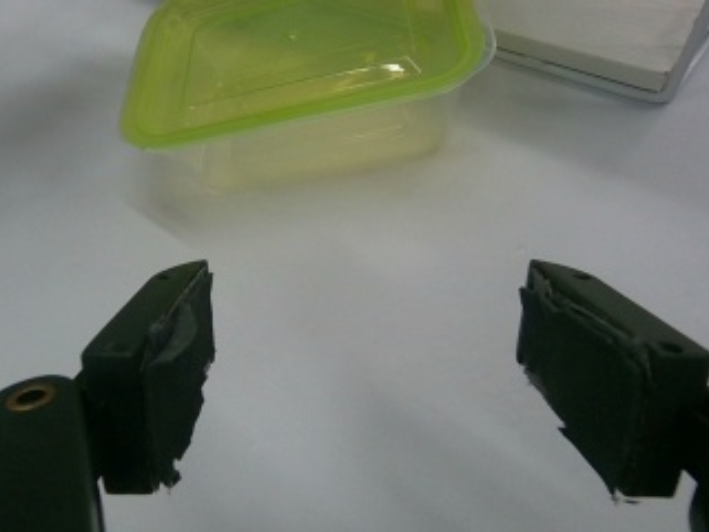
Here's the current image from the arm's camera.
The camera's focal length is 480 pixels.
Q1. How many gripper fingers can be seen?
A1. Two gripper fingers can be seen.

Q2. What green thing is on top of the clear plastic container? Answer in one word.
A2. Lid

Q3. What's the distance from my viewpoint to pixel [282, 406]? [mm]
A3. 179 millimeters

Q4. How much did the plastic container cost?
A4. The photo doesn't show what the container cost, so I can't tell.

